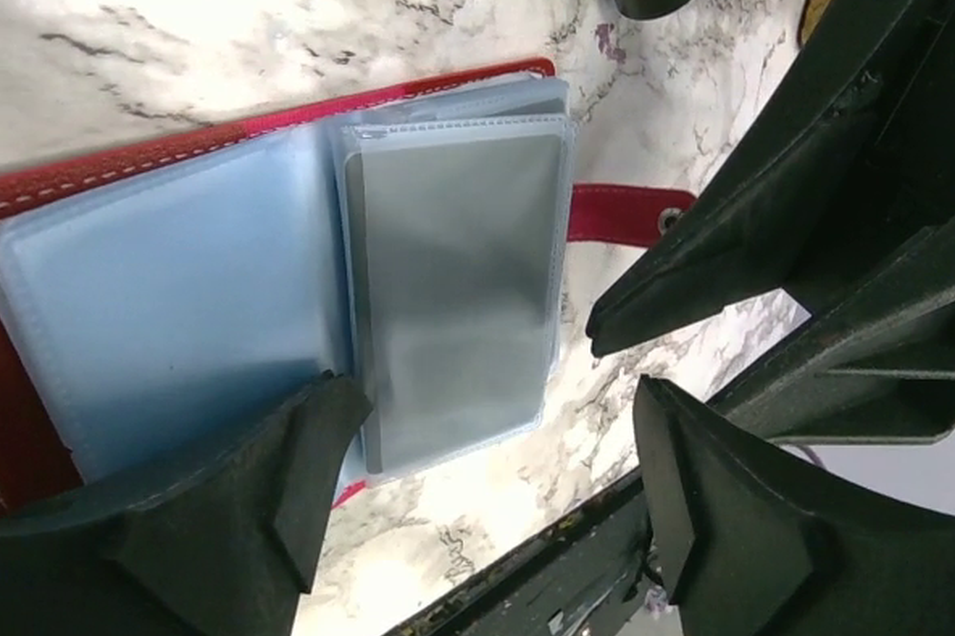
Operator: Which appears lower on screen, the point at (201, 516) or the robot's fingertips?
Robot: The point at (201, 516) is lower in the image.
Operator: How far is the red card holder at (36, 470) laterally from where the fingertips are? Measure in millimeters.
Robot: Probably 71 millimeters to the left.
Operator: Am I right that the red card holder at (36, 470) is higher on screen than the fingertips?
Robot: No.
